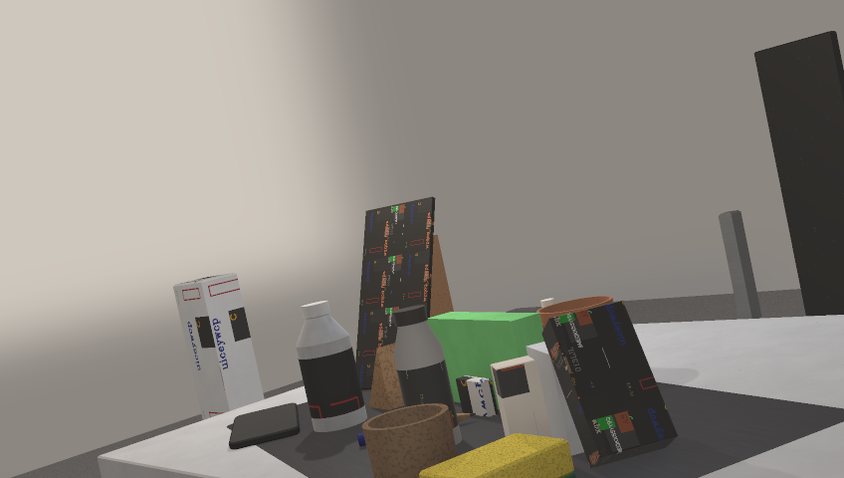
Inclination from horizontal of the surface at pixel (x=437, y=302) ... 90 degrees
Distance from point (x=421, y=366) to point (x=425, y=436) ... 14.2 centimeters
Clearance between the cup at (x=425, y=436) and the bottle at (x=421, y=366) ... 7.4 centimeters
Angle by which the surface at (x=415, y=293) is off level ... 65 degrees
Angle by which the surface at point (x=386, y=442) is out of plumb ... 1 degree
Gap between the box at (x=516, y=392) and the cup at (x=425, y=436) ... 4.1 centimeters
